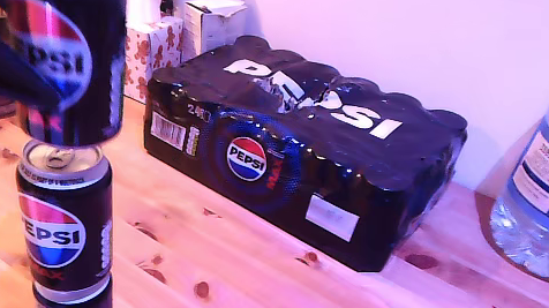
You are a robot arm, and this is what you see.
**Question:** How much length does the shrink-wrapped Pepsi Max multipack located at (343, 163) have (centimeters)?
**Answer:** The longest measurement of the shrink-wrapped Pepsi Max multipack located at (343, 163) is around 40 cm.

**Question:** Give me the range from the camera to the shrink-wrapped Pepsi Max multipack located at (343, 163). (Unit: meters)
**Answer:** From the lens, the shrink-wrapped Pepsi Max multipack located at (343, 163) is about 0.59 m away.

